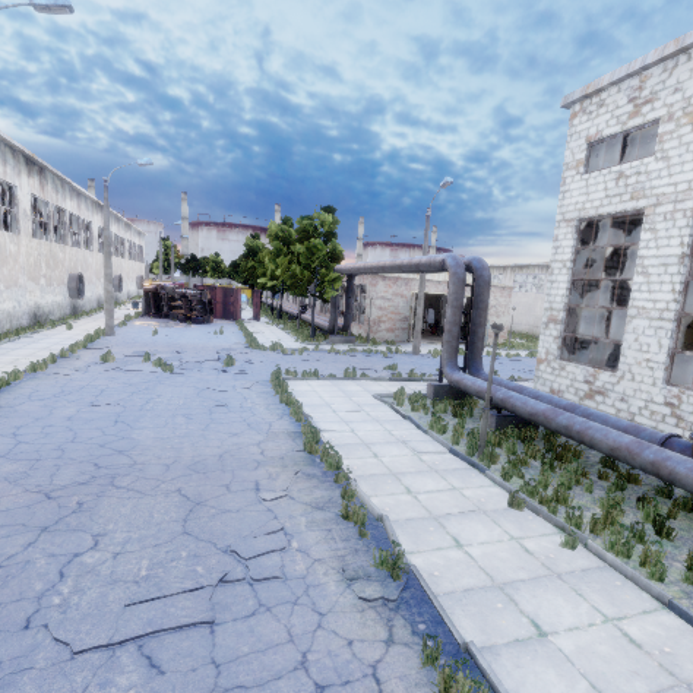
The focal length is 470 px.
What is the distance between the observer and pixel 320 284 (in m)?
32.1

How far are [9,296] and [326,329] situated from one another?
18.1 m

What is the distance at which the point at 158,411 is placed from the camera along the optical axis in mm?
13732

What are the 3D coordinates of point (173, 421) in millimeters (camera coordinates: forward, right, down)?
(12824, -4591, 2071)

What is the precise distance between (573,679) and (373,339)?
100 ft

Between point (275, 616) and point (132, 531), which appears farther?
point (132, 531)

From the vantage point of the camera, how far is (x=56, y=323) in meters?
32.3

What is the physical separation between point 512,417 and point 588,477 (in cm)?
351

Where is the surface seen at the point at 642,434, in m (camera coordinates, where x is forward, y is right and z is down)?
(9.73, 6.54, 1.97)

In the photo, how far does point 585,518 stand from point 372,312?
92.4 feet

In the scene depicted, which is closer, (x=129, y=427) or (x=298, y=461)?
(x=298, y=461)

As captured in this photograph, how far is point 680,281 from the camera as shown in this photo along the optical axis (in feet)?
41.2

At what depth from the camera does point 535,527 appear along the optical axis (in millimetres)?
7767

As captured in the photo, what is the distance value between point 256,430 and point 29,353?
592 inches

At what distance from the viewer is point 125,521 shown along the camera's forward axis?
748cm

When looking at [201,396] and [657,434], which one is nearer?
[657,434]

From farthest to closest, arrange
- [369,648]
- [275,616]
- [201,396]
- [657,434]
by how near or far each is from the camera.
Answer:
[201,396] > [657,434] > [275,616] > [369,648]

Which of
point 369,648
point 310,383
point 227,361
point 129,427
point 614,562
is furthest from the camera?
point 227,361

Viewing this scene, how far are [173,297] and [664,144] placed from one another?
37979 millimetres

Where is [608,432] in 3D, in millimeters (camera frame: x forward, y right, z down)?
(9508, 5635, 1849)

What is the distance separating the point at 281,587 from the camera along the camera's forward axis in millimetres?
5940

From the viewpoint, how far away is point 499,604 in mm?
5686

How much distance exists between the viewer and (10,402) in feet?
45.4
